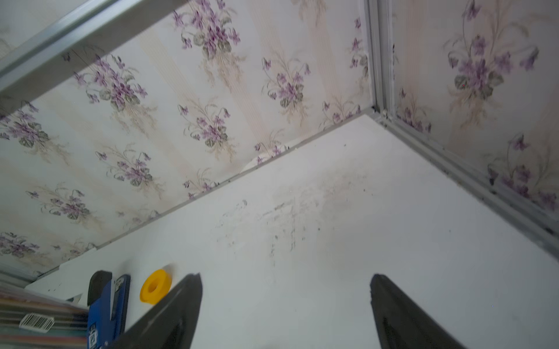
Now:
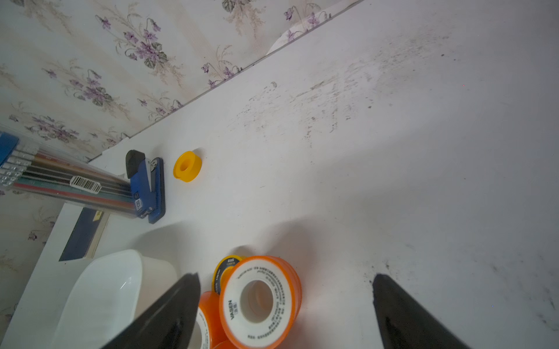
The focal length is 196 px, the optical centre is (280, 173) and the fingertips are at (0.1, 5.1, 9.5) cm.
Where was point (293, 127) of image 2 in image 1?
[260, 245]
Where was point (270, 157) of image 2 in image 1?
[238, 275]
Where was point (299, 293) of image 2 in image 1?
out of view
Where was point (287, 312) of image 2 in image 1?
out of view
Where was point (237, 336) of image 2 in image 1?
out of view
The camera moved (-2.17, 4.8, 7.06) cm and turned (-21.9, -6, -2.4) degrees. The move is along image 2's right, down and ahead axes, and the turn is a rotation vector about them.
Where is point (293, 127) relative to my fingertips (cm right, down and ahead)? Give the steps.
Same point in image 1: (260, 245)
Lens distortion: small, but non-square pixels can throw off triangulation
Depth ≈ 31.8 cm
Right of the camera ≈ 2.1 cm
Down from the camera ≈ -6.9 cm
From the fingertips = (right, down, depth) - fingertips = (2.1, -6.9, 31.8) - (0.1, 5.1, 9.5) = (2.0, -12.0, 22.3) cm
Is that point where the fingertips would close? no
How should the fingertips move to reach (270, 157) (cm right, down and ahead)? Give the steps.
Same point in image 1: (238, 275)
Lens distortion: small, but non-square pixels can throw off triangulation
Depth ≈ 31.4 cm
Right of the camera ≈ -1.7 cm
Down from the camera ≈ -2.4 cm
From the fingertips = (right, down, depth) - fingertips = (-1.7, -2.4, 31.4) - (0.1, 5.1, 9.5) = (-1.8, -7.5, 21.9) cm
Is that point where the fingertips would close? no
